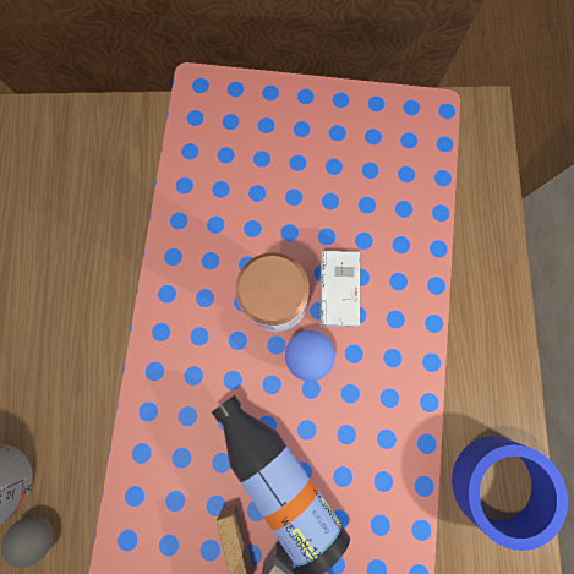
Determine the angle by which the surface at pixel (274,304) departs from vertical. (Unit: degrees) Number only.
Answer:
90
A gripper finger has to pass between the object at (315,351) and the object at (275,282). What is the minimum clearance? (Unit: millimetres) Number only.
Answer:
10
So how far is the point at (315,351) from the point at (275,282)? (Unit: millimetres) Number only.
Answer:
99
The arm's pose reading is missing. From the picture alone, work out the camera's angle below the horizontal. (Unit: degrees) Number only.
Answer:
81
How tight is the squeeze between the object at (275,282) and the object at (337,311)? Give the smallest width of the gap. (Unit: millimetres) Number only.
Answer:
16
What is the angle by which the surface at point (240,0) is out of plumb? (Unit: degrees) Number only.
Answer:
0
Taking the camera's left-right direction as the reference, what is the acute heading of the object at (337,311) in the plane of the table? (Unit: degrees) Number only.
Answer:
89
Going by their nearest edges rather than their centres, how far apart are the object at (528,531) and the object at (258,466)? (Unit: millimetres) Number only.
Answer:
120
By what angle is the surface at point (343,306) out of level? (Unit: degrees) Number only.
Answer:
0
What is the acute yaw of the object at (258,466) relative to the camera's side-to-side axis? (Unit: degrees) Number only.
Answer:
54
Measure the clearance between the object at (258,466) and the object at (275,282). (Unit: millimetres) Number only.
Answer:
76
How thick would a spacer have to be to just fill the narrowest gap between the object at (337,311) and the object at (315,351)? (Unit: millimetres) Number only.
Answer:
9
